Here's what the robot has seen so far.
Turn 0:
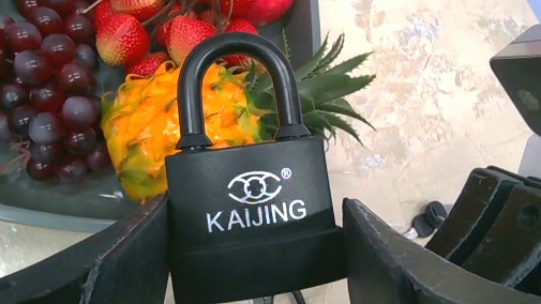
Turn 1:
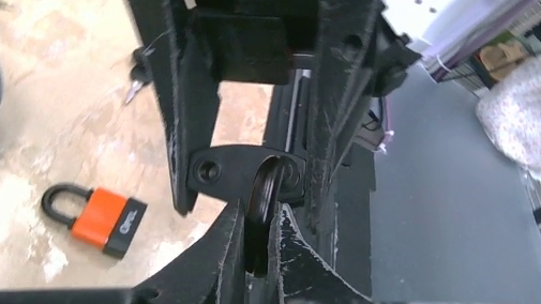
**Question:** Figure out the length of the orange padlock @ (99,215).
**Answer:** roughly 0.072 m

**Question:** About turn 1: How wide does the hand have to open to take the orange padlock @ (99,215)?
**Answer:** roughly 0.041 m

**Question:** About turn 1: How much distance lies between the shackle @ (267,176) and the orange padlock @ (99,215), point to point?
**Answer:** roughly 0.209 m

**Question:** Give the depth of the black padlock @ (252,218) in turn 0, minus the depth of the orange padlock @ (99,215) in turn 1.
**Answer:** -0.177 m

